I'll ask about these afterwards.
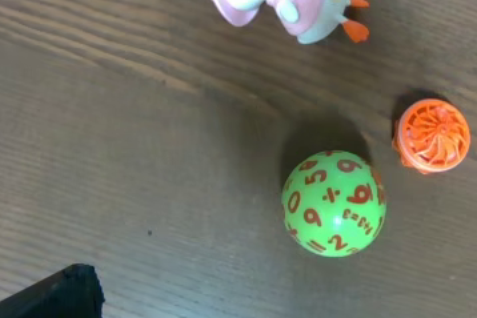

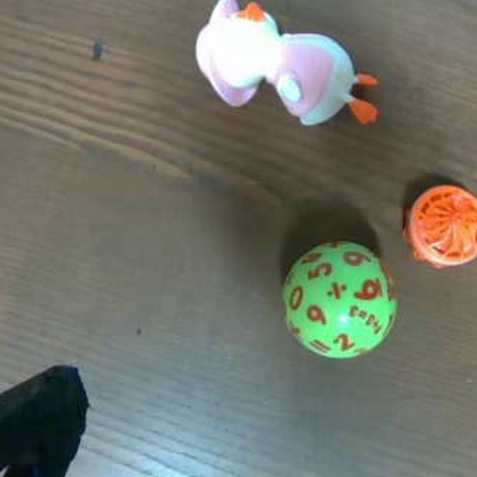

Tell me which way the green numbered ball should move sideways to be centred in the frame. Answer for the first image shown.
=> left
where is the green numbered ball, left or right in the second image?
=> right
